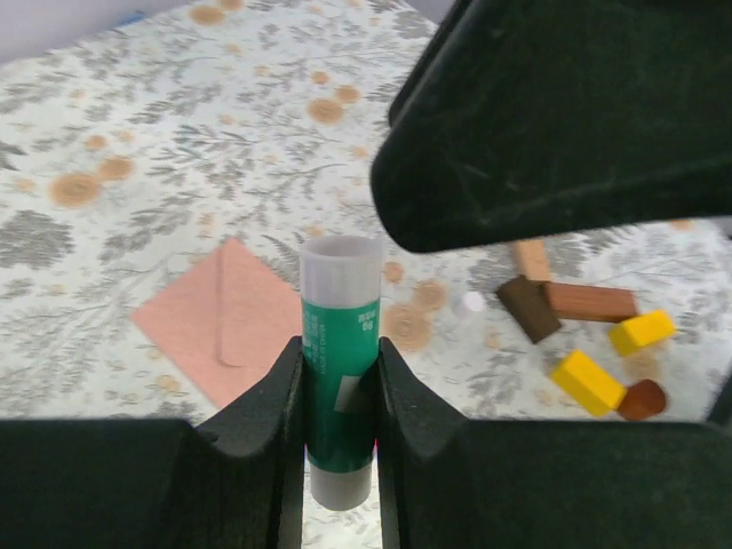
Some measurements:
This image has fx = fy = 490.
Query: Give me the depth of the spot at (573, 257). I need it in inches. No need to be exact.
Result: 20 in
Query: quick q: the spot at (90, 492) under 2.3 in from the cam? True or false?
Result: true
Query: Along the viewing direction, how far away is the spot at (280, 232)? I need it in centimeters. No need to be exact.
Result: 45 cm
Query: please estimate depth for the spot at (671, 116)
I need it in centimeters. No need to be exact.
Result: 5 cm
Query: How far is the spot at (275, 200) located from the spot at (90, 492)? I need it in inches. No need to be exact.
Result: 18 in
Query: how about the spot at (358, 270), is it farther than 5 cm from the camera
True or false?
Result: true
